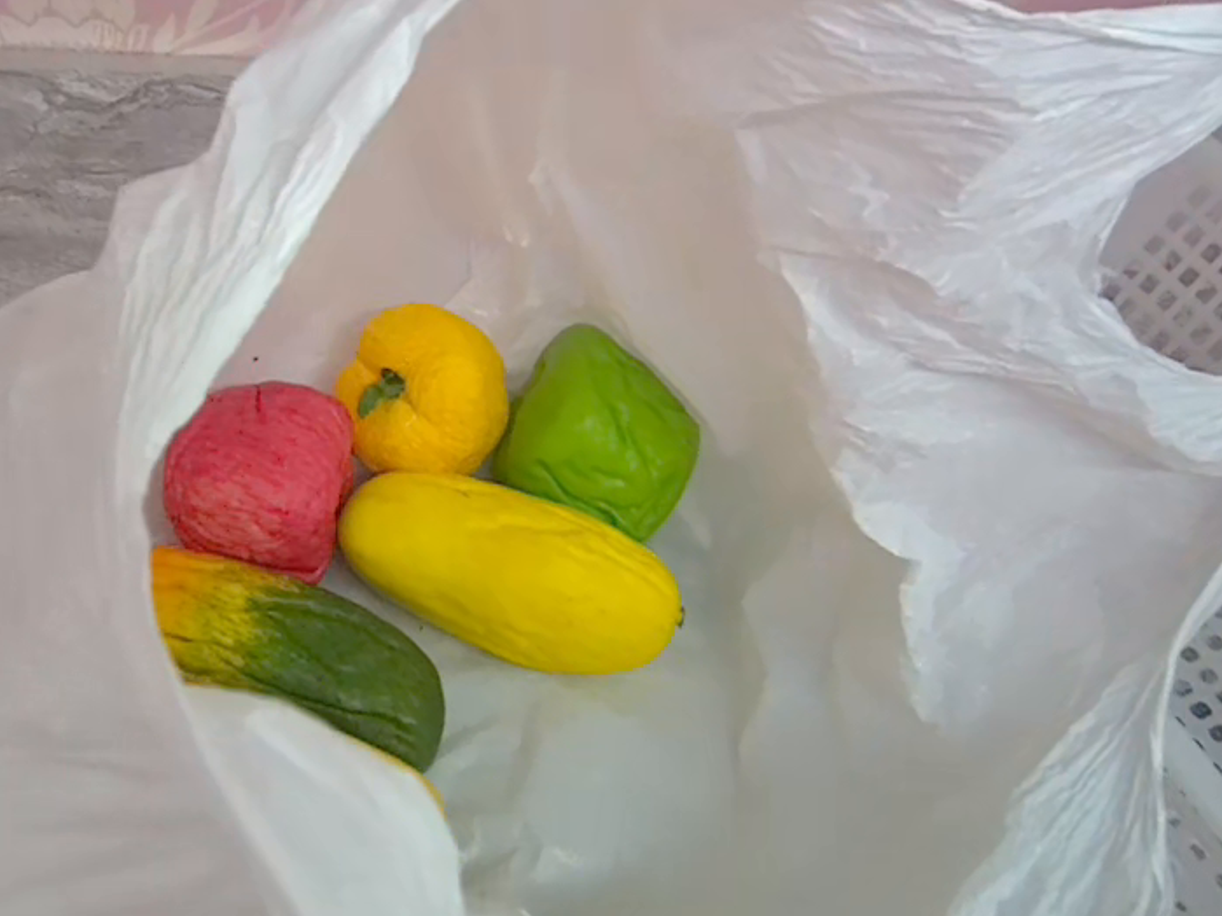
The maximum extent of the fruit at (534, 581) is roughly 121 millimetres.
